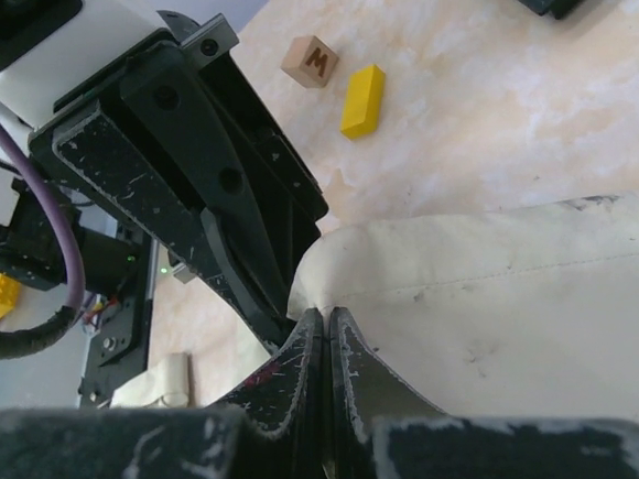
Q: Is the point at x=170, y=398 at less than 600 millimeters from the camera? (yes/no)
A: yes
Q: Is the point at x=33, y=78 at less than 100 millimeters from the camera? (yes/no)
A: no
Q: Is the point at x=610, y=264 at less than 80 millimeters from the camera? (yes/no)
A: no
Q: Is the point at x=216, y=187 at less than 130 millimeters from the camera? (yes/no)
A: no
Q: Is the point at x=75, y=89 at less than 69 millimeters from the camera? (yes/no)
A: no
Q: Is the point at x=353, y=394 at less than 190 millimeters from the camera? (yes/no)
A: yes
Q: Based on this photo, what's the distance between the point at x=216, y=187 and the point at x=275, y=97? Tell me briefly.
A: The point at x=216, y=187 and the point at x=275, y=97 are 320 millimeters apart.
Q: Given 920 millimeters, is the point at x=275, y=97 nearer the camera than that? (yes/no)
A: yes
